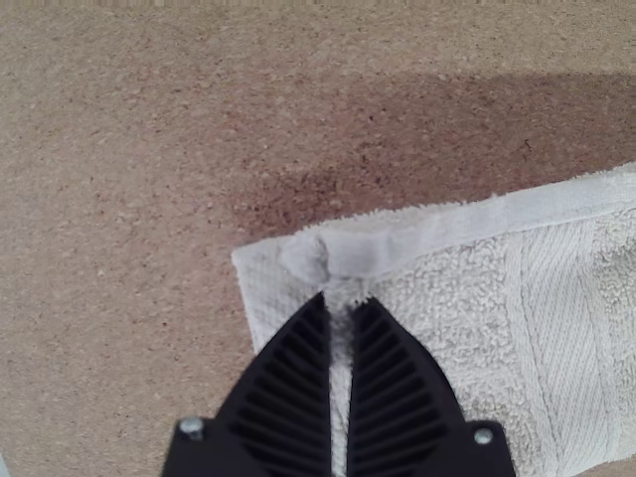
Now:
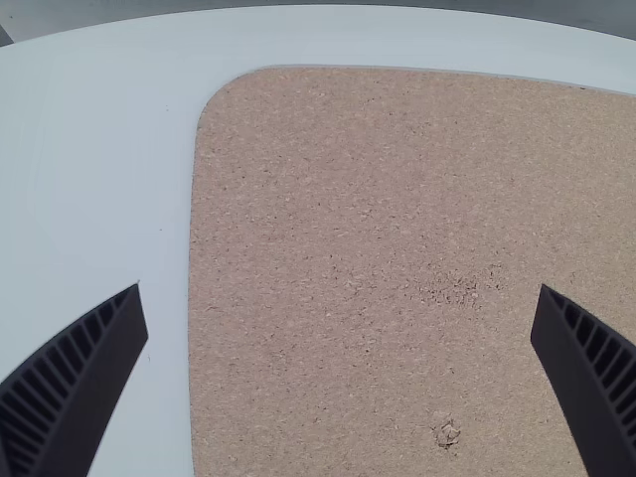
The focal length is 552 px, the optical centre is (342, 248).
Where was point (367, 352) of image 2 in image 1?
[165, 326]
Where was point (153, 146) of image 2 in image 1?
out of view
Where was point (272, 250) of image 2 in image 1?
[21, 189]
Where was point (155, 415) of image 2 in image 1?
out of view
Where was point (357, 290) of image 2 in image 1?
[133, 227]
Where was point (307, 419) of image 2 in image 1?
[110, 432]
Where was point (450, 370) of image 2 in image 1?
hidden
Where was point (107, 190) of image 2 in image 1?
out of view
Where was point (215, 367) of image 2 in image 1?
out of view
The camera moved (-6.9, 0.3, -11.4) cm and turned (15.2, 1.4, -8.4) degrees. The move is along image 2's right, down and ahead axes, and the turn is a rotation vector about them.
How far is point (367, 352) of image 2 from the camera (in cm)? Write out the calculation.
In image 1: (165, 326)
Lens distortion: too large to triangulate
Estimated depth ~ 24.8 cm
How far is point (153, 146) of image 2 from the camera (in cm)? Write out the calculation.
In image 1: out of view, so can't triangulate
Estimated depth ~ 26.2 cm
